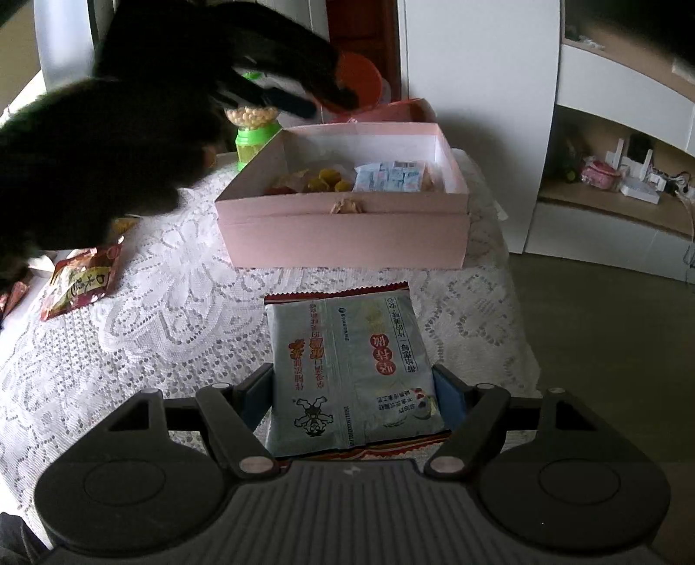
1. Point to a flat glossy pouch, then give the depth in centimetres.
(352, 370), 13 cm
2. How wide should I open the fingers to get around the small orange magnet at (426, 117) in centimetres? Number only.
no small orange magnet in this image
